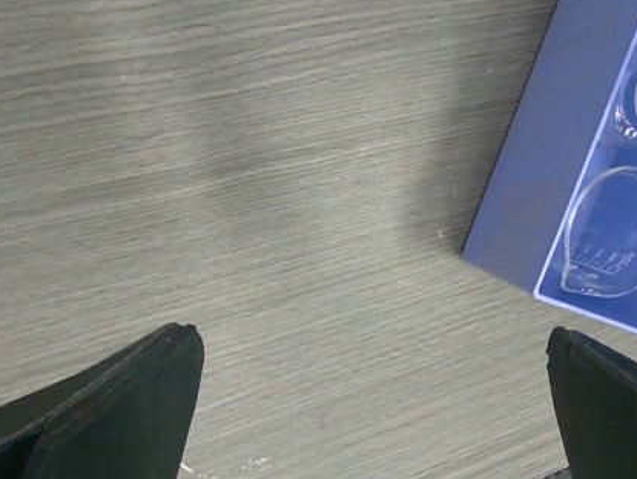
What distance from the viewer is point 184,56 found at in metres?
0.257

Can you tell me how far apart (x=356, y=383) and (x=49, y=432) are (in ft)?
0.778

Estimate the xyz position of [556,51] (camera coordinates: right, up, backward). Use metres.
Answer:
(0.117, 0.092, -0.287)

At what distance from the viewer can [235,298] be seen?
28.3 centimetres

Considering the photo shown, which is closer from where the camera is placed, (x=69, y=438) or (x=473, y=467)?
(x=69, y=438)

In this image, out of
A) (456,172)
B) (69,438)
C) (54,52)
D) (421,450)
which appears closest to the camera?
(69,438)

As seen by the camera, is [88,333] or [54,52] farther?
[88,333]

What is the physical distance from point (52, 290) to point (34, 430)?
0.189 meters

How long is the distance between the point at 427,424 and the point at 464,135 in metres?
0.158

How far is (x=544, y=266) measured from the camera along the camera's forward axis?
0.795 feet

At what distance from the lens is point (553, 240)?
0.243 metres

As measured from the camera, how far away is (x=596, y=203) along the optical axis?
303 mm

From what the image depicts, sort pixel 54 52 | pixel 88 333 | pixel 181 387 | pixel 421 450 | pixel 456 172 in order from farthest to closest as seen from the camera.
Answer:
pixel 421 450, pixel 456 172, pixel 88 333, pixel 54 52, pixel 181 387

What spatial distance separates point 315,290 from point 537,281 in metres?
0.105

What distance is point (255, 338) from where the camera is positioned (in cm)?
28.9

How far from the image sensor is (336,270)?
0.295 m

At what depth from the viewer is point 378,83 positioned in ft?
0.928

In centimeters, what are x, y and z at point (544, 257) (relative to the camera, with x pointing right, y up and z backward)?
(9.5, -0.7, -24.6)

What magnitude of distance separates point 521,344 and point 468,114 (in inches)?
5.35

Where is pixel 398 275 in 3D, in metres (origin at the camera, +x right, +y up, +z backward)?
(0.041, -0.019, -0.305)

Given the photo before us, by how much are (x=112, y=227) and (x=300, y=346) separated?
0.332 feet

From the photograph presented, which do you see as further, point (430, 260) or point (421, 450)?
point (421, 450)

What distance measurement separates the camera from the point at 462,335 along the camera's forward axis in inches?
12.73
